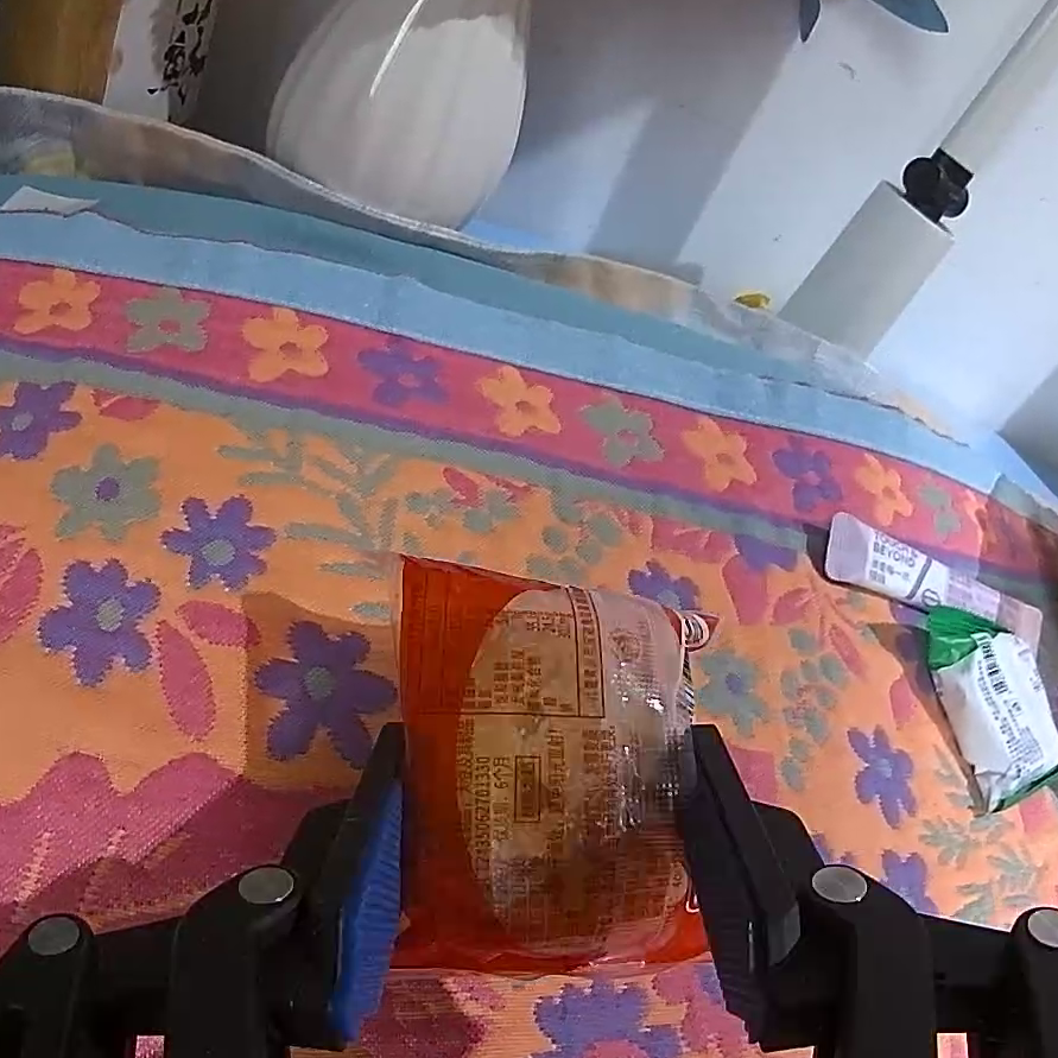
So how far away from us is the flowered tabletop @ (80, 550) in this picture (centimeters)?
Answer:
13.6 centimeters.
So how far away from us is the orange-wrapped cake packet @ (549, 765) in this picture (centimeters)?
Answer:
10.6 centimeters.
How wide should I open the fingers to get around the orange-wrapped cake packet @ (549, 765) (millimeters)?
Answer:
43 millimeters.
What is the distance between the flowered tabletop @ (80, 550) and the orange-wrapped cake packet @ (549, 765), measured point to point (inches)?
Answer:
4.3 inches.
